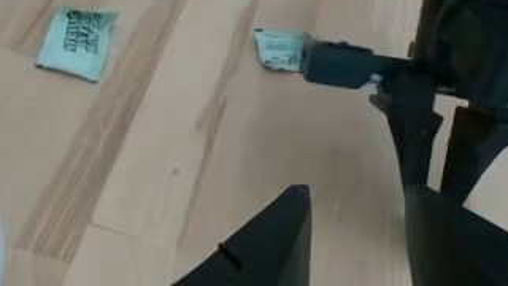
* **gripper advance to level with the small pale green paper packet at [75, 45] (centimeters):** 20
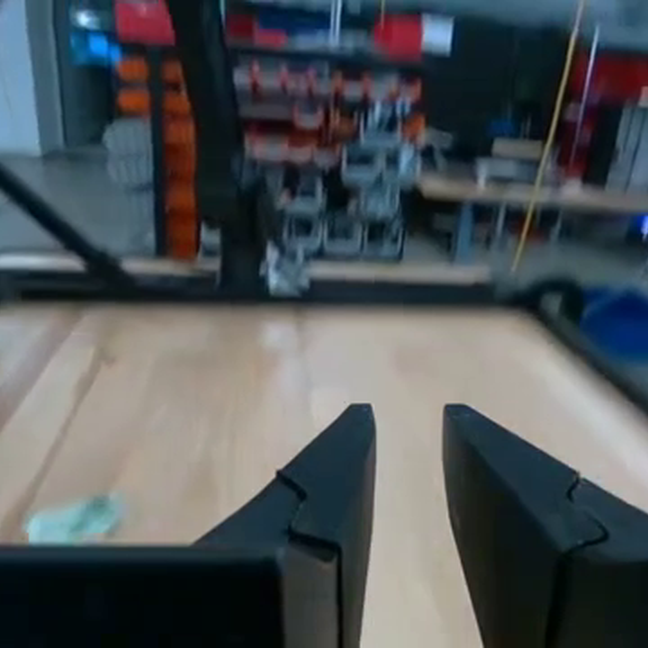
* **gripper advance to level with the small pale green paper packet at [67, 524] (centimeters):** 18
